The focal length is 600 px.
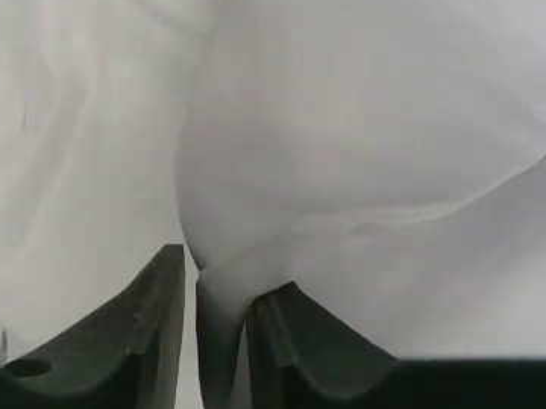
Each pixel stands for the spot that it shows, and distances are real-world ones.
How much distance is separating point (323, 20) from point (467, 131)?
0.06 metres

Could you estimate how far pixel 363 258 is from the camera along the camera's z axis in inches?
8.99

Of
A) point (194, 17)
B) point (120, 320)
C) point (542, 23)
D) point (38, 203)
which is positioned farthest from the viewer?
point (38, 203)

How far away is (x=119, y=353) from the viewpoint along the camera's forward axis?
0.260ft

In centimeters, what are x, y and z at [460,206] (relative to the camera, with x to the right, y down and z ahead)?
(6.4, 0.1, 21.3)

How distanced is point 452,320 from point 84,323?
17.0 centimetres

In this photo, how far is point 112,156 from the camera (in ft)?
0.79

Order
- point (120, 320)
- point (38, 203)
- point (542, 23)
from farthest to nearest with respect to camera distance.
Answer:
point (38, 203) > point (542, 23) > point (120, 320)

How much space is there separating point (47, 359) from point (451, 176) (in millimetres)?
162

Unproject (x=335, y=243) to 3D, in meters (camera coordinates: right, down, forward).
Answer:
(0.023, 0.014, 0.225)

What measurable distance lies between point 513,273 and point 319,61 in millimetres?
103

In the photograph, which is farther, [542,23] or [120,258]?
[120,258]

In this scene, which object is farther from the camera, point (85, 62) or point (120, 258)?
point (120, 258)

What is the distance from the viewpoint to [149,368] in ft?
0.24

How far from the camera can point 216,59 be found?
21.8 centimetres

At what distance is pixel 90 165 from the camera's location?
24.2 cm

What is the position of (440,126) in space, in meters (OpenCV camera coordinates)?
(0.054, -0.026, 0.200)

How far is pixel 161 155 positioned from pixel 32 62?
0.205ft

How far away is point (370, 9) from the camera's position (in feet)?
0.63

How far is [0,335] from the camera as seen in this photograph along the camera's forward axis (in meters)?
0.29

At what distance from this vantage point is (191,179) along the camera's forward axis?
232 millimetres

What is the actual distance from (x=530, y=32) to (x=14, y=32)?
0.18 m

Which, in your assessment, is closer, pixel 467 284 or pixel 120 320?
pixel 120 320
